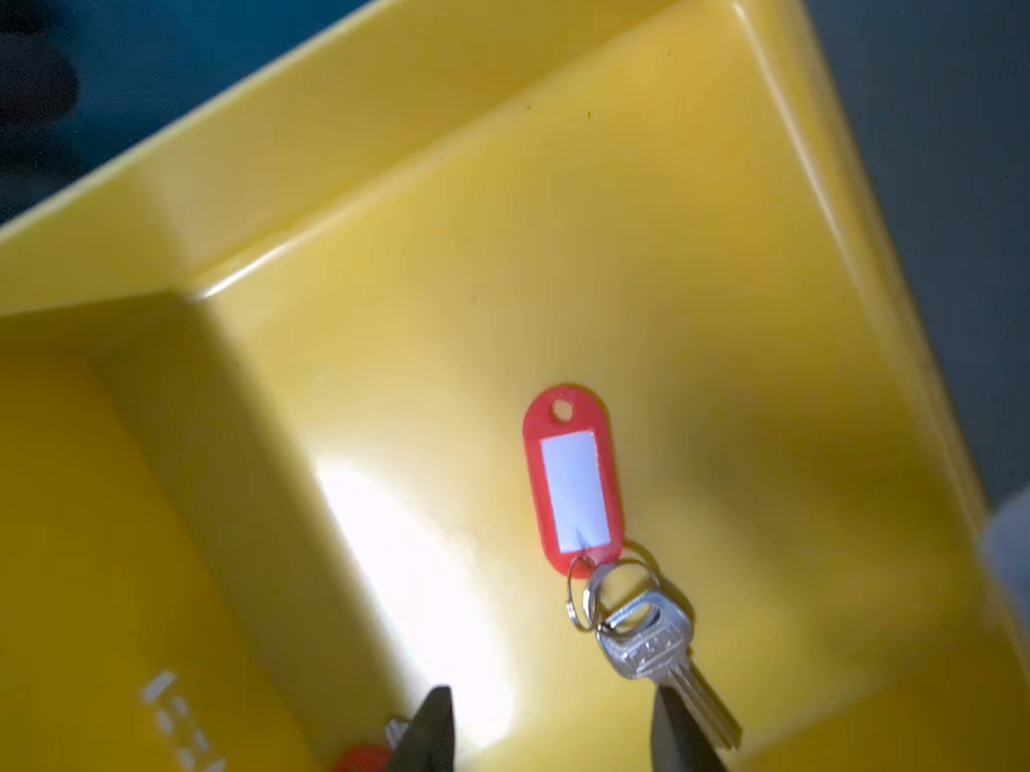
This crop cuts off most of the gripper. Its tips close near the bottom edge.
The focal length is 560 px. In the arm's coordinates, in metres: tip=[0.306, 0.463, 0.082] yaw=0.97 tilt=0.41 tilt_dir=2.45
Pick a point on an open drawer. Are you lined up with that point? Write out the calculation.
Open drawer: pixel (345, 151)
Spot straight below the gripper: (529, 600)
Error right in the picture ~ -0.043 m
Error up in the picture ~ 0.103 m
Picture right, in the arm's axes = (cos(yaw), sin(yaw)) = (cos(0.97), sin(0.97)) = (0.565, 0.825)
Picture up, in the arm's axes = (-sin(yaw), cos(yaw)) = (-0.825, 0.565)
Move = error right * picture right + error up * picture up = -0.043 * (0.565, 0.825) + 0.103 * (-0.825, 0.565) = (-0.109, 0.023) m
Target = tip + move = (0.306, 0.463) + (-0.109, 0.023) = (0.197, 0.486) m
Length of the move = sqrt((-0.109)**2 + 0.023**2) = 0.111 m
Lined up (within 0.02 m)? 0.111 >= 0.02, so no
